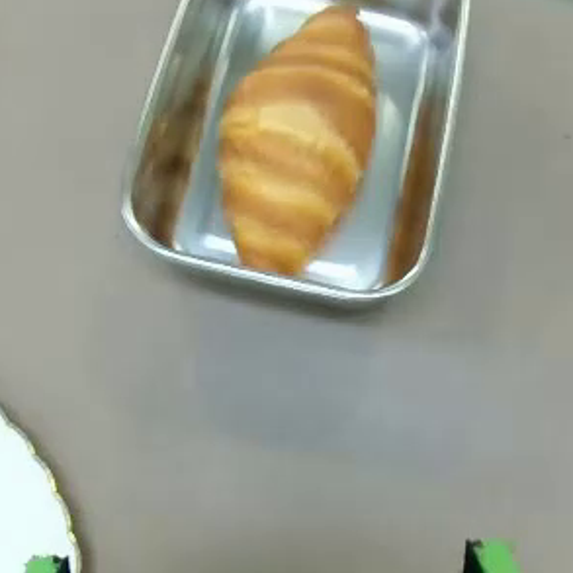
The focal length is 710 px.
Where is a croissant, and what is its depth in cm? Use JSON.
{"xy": [298, 118], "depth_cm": 28.5}
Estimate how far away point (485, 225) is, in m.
0.32
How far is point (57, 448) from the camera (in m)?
0.32
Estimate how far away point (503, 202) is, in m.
0.32
